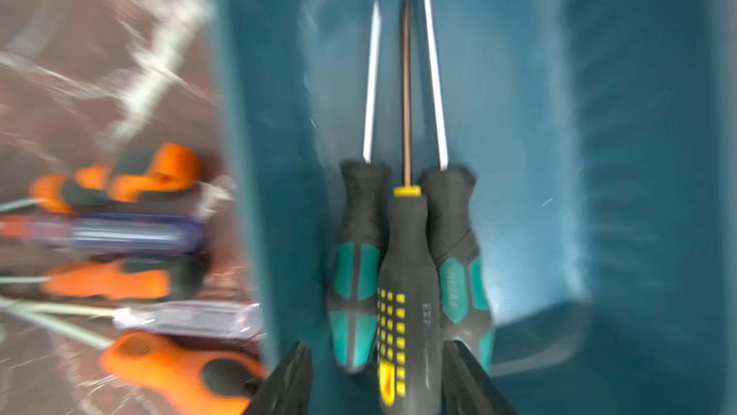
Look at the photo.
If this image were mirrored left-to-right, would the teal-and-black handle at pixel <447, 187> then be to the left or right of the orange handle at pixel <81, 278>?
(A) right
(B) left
(B)

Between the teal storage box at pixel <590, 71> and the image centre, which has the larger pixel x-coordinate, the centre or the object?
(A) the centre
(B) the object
(B)

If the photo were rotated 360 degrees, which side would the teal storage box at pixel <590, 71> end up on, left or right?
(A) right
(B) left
(A)

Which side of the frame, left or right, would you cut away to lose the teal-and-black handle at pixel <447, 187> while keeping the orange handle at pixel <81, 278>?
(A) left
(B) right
(B)

